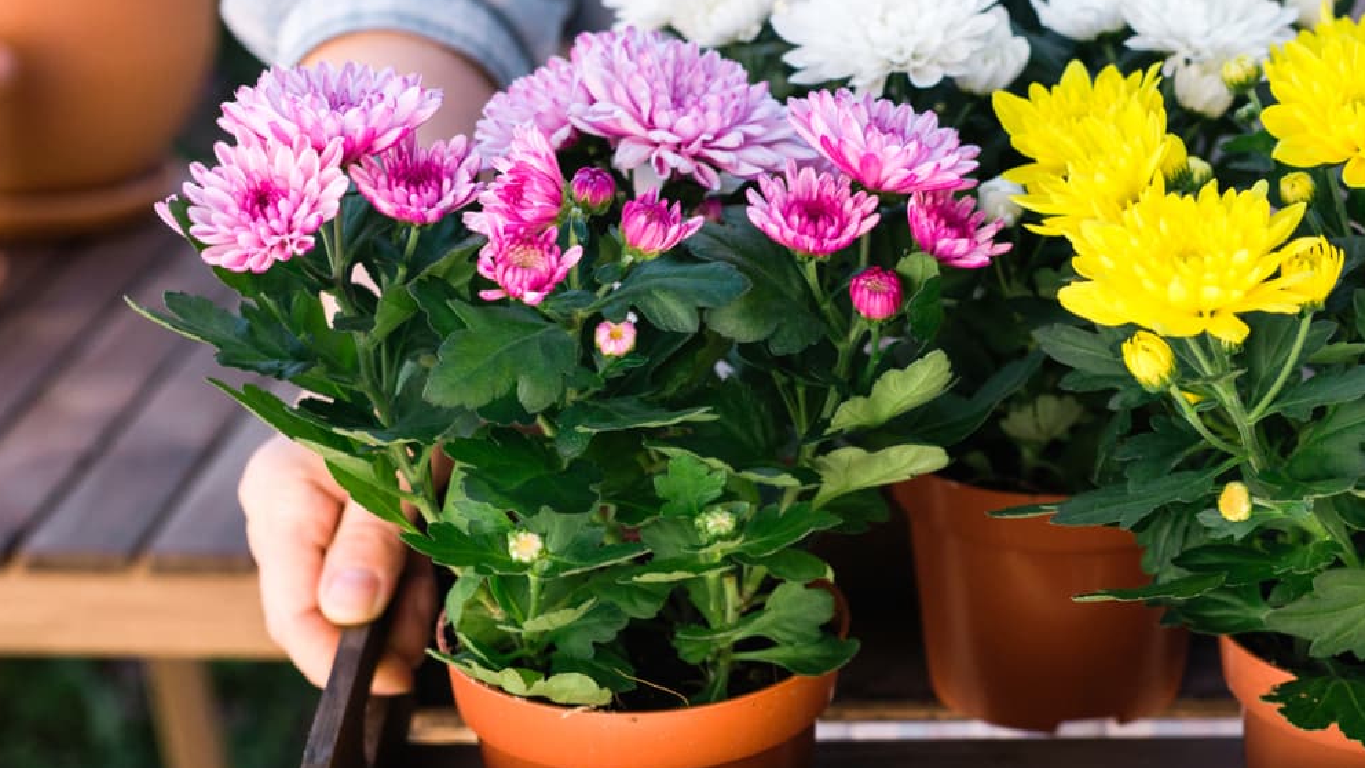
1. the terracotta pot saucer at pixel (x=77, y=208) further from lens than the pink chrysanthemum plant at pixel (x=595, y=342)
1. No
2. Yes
2
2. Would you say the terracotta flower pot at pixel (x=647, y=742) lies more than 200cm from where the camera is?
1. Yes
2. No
2
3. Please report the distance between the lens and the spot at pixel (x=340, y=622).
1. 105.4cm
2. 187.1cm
1
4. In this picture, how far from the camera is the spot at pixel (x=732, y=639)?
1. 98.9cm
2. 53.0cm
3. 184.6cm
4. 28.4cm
1
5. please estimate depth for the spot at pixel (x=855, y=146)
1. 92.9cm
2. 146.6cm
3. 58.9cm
1
